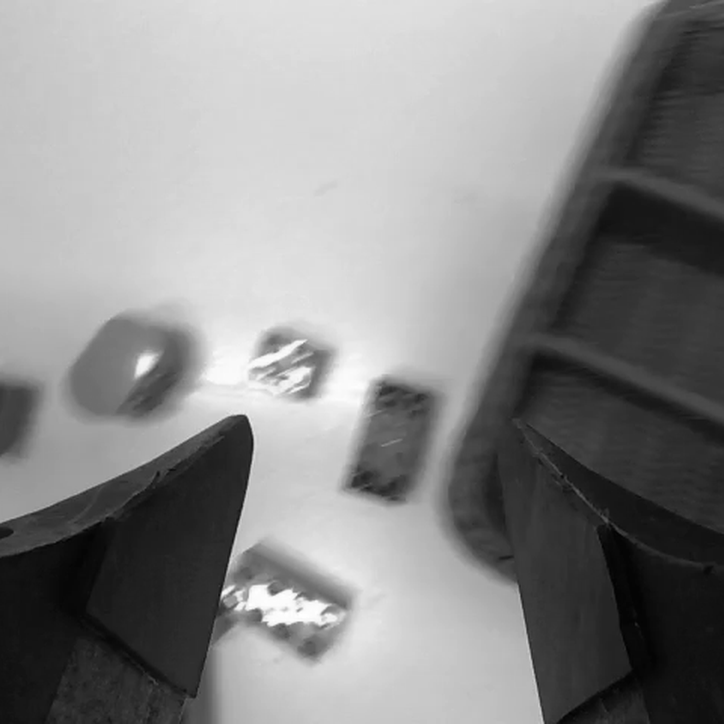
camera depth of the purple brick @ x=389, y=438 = 12.2 in
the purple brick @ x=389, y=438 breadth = 1.4 in
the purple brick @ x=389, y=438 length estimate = 2.5 in
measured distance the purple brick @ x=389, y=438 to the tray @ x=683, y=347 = 6.4 in
